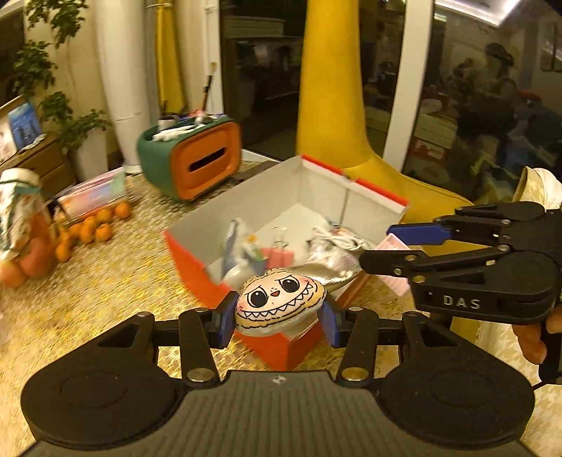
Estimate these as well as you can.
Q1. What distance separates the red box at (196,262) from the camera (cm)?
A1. 27.1

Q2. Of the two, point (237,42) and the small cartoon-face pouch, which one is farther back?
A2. point (237,42)

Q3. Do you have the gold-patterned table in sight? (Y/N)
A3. Y

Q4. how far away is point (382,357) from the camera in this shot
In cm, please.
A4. 29.9

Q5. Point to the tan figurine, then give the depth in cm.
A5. Not in view

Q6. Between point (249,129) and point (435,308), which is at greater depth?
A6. point (249,129)

